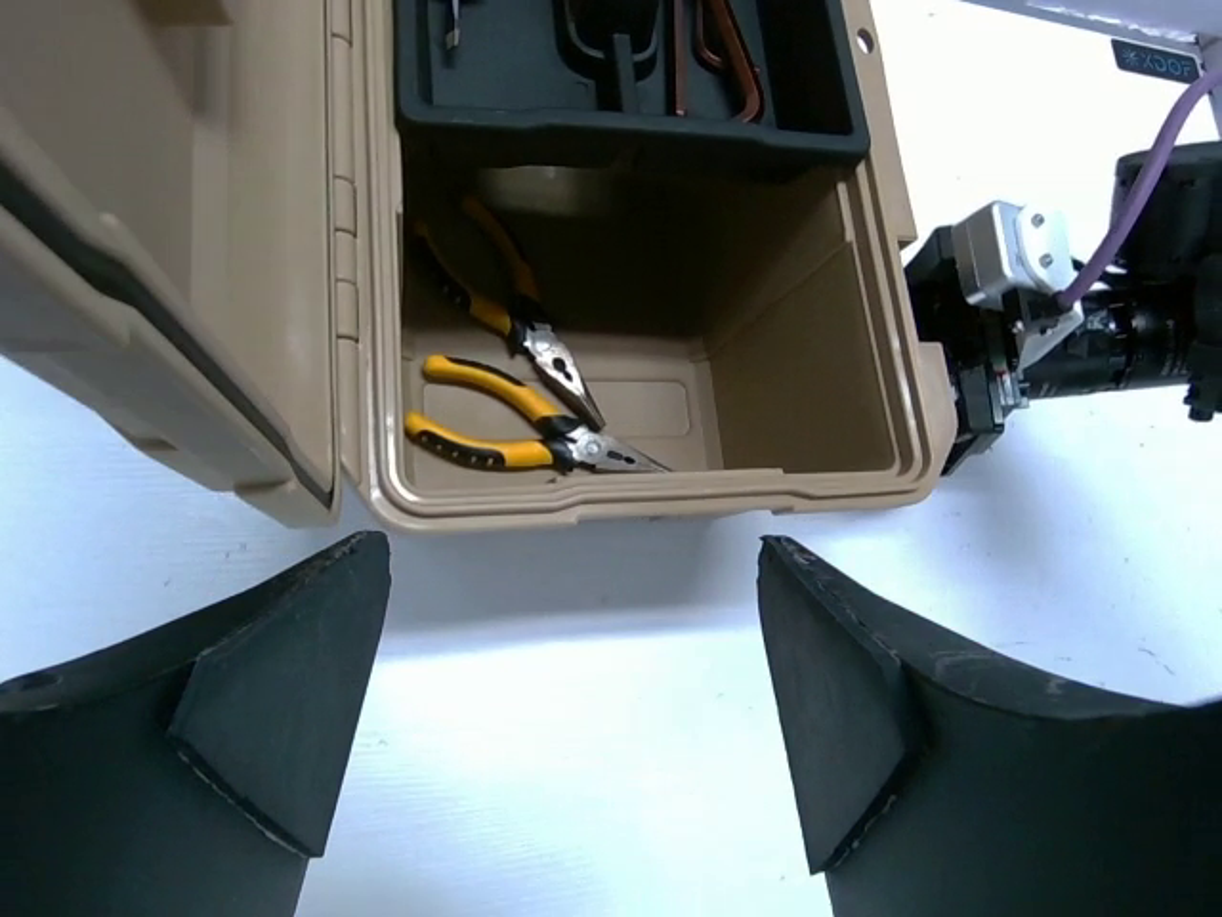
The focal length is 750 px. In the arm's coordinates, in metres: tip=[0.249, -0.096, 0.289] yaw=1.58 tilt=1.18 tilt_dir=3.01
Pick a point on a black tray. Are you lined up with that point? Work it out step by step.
Black tray: at (548, 113)
Spot straight below the gripper: (424, 628)
Offset right in the image ~ 0.016 m
Offset up in the image ~ 0.187 m
Image right, in the arm's axes = (cos(yaw), sin(yaw)) = (cos(1.58), sin(1.58)) = (-0.009, 1.000)
Image up, in the arm's axes = (-sin(yaw), cos(yaw)) = (-1.000, -0.009)
Move = offset right * image right + offset up * image up = 0.016 * (-0.009, 1.000) + 0.187 * (-1.000, -0.009) = (-0.187, 0.014) m
Goal = tip + move = (0.249, -0.096) + (-0.187, 0.014) = (0.062, -0.082) m
Distance to move = sqrt((-0.187)**2 + 0.014**2) = 0.188 m
Lined up (within 0.02 m)? 0.188 >= 0.02, so no
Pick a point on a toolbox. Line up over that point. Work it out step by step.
Toolbox: at (214, 191)
Spot straight below the gripper: (424, 628)
Offset right in the image ~ -0.093 m
Offset up in the image ~ 0.119 m
Image right, in the arm's axes = (cos(yaw), sin(yaw)) = (cos(1.58), sin(1.58)) = (-0.009, 1.000)
Image up, in the arm's axes = (-sin(yaw), cos(yaw)) = (-1.000, -0.009)
Move = offset right * image right + offset up * image up = -0.093 * (-0.009, 1.000) + 0.119 * (-1.000, -0.009) = (-0.118, -0.094) m
Goal = tip + move = (0.249, -0.096) + (-0.118, -0.094) = (0.131, -0.190) m
Distance to move = sqrt((-0.118)**2 + (-0.094)**2) = 0.151 m
Lined up before moving (within 0.02 m)? 0.151 >= 0.02, so no
